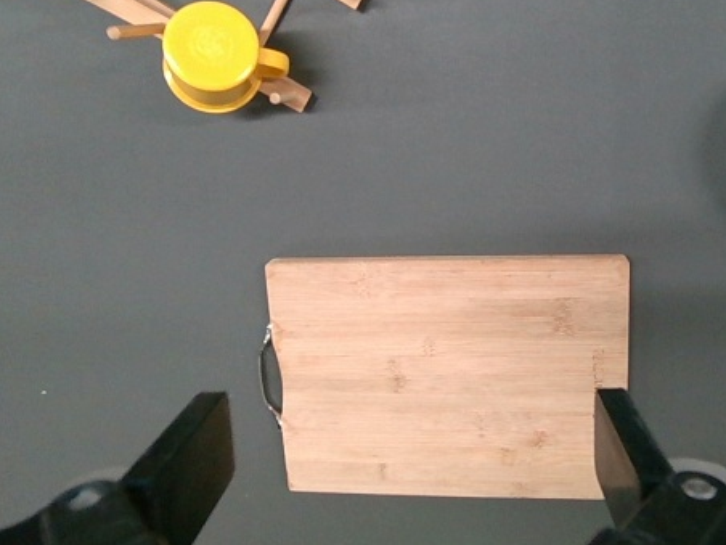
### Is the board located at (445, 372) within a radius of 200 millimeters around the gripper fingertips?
No

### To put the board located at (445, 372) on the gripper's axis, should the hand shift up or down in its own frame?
Down

